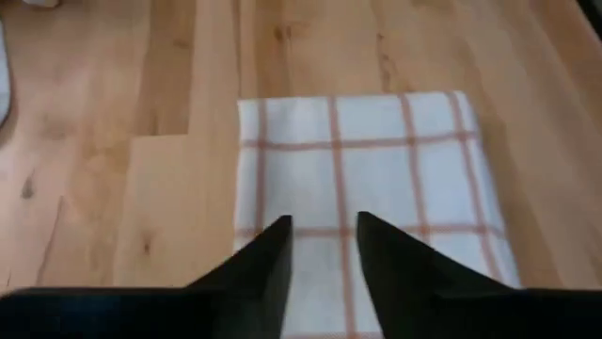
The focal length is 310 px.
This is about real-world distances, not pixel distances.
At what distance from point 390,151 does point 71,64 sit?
0.288 m

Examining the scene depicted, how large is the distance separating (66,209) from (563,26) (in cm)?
48.4

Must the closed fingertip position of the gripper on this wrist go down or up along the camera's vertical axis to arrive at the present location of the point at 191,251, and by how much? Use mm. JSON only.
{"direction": "down", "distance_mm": 36}

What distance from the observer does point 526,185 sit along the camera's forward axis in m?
0.240

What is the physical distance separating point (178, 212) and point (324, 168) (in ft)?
0.373

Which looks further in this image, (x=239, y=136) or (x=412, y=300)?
(x=239, y=136)

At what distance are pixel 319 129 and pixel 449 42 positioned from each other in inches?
6.51

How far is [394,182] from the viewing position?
0.237 metres

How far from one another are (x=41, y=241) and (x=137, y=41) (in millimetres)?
186

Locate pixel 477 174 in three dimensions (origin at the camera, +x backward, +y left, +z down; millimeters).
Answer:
(-233, -134, 2)

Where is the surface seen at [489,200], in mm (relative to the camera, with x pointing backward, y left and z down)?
(-223, -138, 20)

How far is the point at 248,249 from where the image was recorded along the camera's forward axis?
0.072m

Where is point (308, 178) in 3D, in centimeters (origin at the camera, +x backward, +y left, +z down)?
(-23.5, -0.4, 0.5)

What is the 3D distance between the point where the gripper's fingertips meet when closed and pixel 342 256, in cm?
11.2

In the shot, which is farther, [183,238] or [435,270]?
[183,238]

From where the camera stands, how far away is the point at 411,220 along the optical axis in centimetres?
22.5

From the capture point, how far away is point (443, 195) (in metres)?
0.233

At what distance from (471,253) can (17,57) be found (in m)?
0.410

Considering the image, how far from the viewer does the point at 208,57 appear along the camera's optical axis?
277mm

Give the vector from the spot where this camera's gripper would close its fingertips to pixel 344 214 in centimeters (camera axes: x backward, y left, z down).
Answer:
(-11.5, -2.0, 1.2)

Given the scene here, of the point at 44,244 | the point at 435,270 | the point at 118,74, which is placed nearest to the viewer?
the point at 435,270

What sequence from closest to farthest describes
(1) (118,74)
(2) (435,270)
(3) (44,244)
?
(2) (435,270), (3) (44,244), (1) (118,74)

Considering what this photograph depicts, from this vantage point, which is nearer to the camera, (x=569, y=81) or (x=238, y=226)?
(x=238, y=226)

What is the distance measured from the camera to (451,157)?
245mm

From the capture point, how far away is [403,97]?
265mm

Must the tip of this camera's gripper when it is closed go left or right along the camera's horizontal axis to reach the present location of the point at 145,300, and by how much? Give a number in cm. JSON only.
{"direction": "left", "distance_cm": 2.8}

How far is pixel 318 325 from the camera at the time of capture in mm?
195
